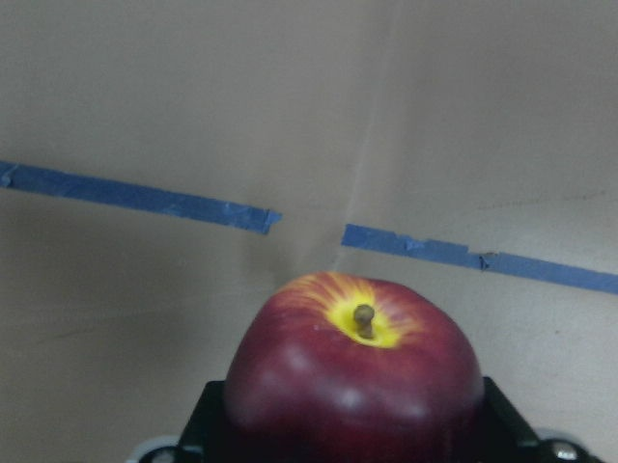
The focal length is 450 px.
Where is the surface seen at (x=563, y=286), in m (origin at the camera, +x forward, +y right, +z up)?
(0.217, 0.122, -0.026)

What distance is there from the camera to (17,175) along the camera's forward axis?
0.17 meters

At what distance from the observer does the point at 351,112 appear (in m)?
0.18

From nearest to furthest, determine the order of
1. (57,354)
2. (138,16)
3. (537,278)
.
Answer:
(138,16), (57,354), (537,278)

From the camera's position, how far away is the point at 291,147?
18.2 centimetres

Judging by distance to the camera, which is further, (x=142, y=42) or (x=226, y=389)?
(x=142, y=42)

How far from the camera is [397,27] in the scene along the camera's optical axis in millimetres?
178

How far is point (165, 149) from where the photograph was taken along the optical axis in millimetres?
175

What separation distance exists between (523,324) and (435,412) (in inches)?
4.22

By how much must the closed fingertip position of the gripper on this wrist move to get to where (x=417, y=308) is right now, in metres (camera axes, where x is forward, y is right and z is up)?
(0.024, 0.031, 0.027)

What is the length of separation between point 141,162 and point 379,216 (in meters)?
0.10

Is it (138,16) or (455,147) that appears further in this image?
(455,147)

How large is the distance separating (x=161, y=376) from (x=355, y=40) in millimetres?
162

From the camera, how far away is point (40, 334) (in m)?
0.18

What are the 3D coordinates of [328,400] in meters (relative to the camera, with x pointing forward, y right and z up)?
(0.131, 0.005, -0.049)

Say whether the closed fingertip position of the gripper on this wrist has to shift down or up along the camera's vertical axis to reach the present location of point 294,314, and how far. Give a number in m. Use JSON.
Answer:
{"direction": "up", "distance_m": 0.029}

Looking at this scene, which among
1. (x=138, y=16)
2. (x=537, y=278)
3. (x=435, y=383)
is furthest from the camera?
(x=537, y=278)

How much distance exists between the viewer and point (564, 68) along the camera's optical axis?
0.19 meters

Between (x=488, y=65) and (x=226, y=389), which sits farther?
(x=488, y=65)

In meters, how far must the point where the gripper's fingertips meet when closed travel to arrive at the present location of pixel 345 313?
0.03

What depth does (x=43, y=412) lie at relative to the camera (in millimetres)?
190

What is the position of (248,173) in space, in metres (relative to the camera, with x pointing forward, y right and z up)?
(0.181, -0.026, 0.024)

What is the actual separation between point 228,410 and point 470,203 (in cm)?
13.3

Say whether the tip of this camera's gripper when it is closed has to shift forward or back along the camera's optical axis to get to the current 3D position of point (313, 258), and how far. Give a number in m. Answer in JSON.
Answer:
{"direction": "forward", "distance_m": 0.033}

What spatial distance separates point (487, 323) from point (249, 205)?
0.414ft

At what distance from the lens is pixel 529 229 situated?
20.7cm

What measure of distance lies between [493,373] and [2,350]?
0.22 metres
